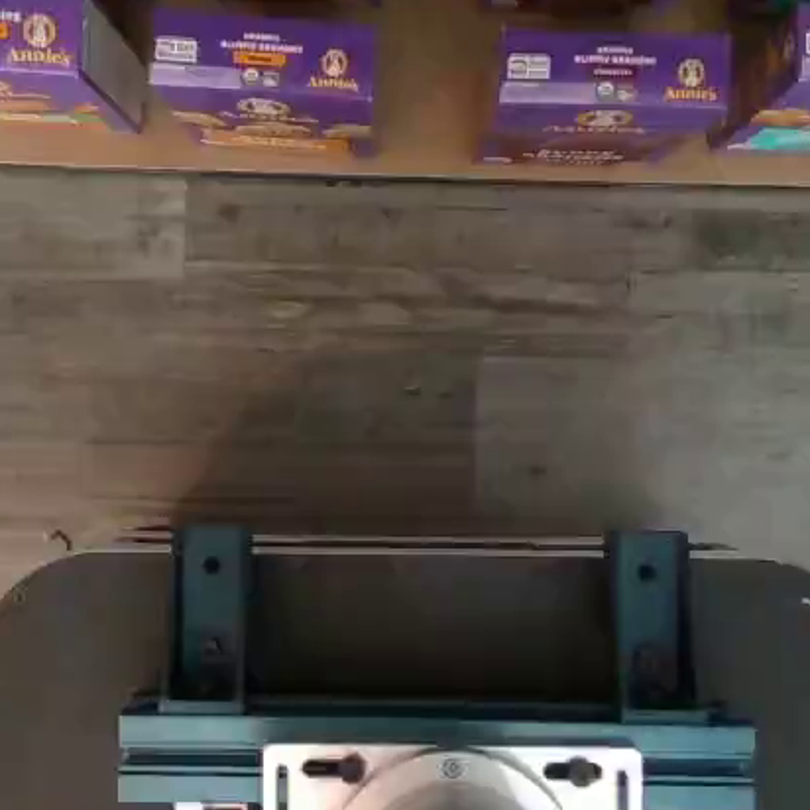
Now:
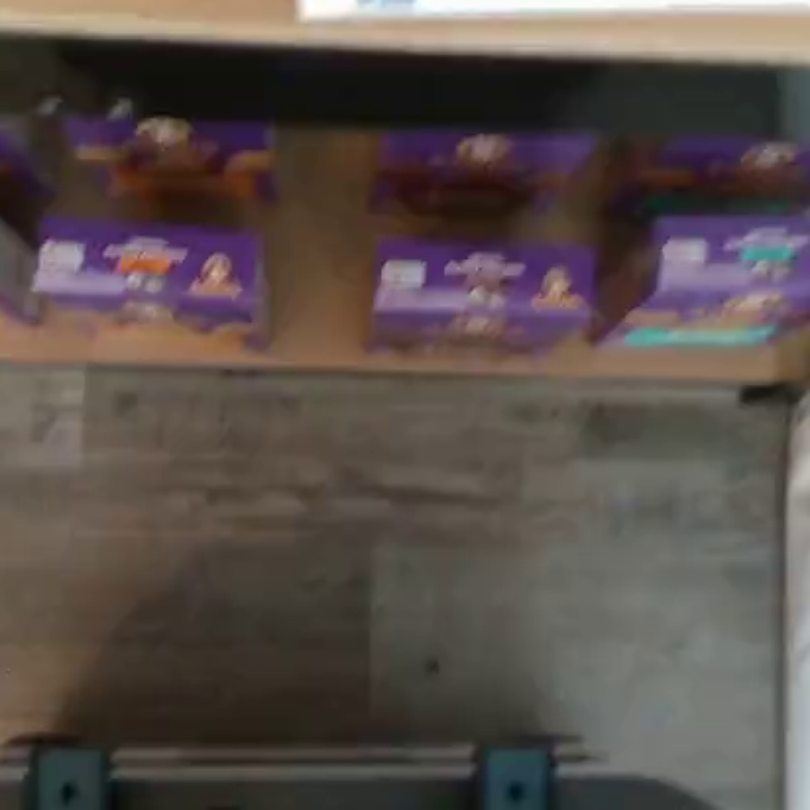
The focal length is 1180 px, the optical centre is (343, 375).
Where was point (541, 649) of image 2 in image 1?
[644, 458]
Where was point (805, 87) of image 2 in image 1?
out of view
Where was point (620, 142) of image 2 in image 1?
out of view
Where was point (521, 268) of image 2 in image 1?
[652, 60]
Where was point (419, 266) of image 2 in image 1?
[545, 58]
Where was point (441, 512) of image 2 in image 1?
[546, 323]
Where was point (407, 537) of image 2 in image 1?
[512, 348]
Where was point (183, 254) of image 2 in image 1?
[299, 50]
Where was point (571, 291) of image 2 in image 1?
[705, 84]
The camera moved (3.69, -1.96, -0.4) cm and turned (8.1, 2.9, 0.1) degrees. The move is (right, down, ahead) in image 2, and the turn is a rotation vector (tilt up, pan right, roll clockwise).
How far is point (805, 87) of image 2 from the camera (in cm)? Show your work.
In image 1: out of view, so can't triangulate
Depth: about 32.0 cm
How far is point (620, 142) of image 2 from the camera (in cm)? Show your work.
In image 1: out of view, so can't triangulate
Depth: about 92.7 cm
